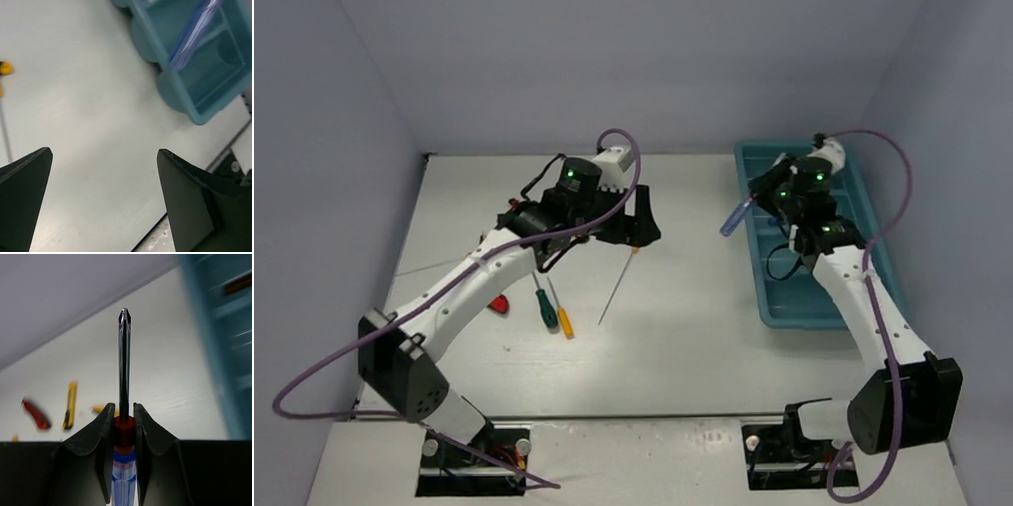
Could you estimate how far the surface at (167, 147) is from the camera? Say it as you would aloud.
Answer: forty-eight centimetres
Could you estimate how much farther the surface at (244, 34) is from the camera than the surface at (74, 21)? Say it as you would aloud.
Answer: thirteen centimetres
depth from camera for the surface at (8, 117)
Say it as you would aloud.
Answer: thirty-two centimetres
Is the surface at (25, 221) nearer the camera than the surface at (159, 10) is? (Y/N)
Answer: Y
